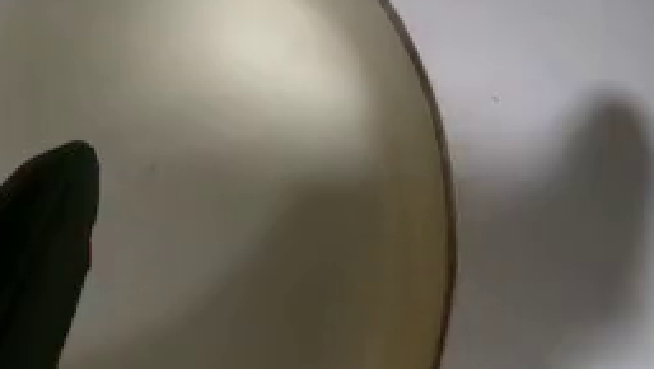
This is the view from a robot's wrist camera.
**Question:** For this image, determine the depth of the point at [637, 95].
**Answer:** approx. 16.1 centimeters

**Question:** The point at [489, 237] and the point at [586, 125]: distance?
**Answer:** approx. 2.9 centimeters

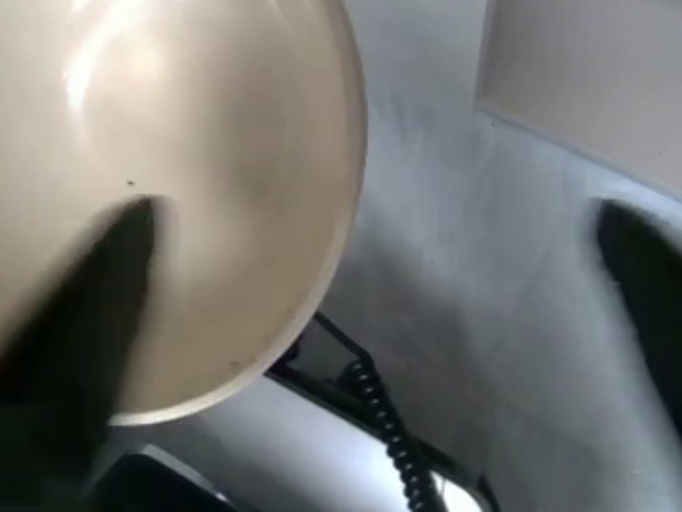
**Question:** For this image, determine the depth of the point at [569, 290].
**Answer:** approx. 67.2 centimeters

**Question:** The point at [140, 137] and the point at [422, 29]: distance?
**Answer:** approx. 28.6 centimeters

